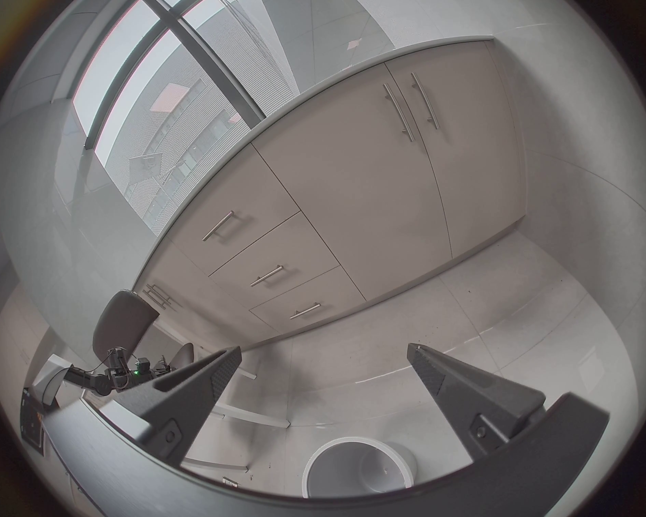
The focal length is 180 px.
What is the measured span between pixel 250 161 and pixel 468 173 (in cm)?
61.7

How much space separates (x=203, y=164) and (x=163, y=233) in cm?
51.8

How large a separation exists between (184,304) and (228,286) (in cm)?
32.4

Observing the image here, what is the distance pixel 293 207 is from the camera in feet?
1.54

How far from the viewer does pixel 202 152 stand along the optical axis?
28.82 inches

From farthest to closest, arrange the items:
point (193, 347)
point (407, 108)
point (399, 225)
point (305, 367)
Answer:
point (305, 367) > point (193, 347) > point (399, 225) > point (407, 108)

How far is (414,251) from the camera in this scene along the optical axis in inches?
22.20

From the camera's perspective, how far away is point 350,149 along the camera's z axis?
1.269 ft

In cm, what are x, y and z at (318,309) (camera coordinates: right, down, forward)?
(-1.7, 21.0, 71.5)

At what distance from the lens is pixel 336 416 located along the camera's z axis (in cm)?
50.5

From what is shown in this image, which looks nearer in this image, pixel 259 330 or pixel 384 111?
pixel 384 111

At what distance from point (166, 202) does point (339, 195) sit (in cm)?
114.1

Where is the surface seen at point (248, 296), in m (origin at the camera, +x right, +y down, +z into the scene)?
(-0.298, 0.152, 0.664)

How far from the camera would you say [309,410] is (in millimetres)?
567

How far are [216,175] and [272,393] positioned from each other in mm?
927

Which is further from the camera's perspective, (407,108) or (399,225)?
(399,225)

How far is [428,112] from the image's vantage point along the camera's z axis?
32.4 cm

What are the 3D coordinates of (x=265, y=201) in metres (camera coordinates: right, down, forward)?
(-0.156, -0.154, 0.455)

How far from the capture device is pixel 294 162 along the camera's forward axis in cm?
40.1

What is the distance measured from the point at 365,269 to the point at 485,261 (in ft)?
1.79

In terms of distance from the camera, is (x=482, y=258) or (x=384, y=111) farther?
(x=482, y=258)

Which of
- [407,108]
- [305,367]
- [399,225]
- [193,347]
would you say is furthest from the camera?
[305,367]

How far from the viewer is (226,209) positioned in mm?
460
